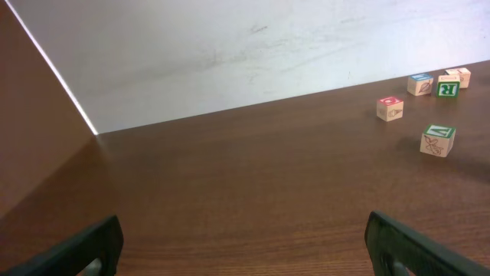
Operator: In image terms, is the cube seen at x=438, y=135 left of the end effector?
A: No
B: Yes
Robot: A
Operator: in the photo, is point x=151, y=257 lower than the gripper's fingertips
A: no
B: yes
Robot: B
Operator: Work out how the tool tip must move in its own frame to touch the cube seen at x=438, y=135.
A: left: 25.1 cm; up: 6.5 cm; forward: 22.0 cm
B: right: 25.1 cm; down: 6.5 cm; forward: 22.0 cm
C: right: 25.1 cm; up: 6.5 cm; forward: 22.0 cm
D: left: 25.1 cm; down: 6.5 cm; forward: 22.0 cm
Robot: B
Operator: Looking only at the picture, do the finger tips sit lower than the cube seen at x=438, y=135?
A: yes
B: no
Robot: A
